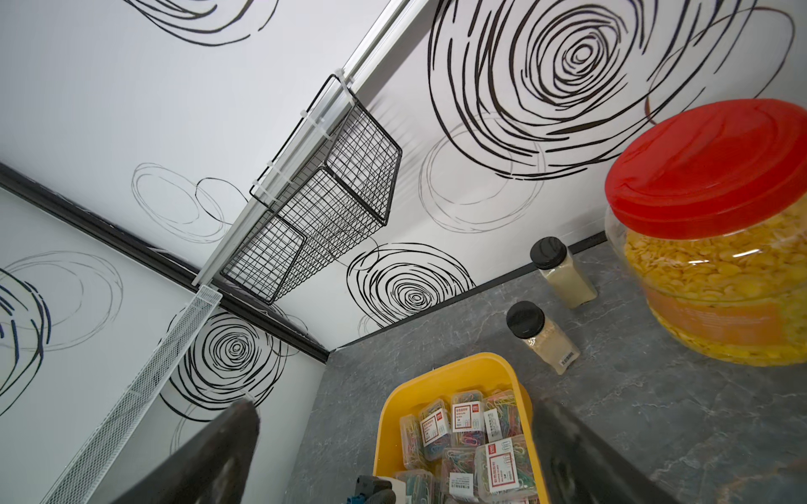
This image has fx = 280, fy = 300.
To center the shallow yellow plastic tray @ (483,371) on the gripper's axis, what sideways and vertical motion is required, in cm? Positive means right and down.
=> [12.6, 24.1]
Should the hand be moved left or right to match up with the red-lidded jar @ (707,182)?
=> right
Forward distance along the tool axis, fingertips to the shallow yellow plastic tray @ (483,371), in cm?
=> 23.3
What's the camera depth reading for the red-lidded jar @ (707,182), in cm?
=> 18.6
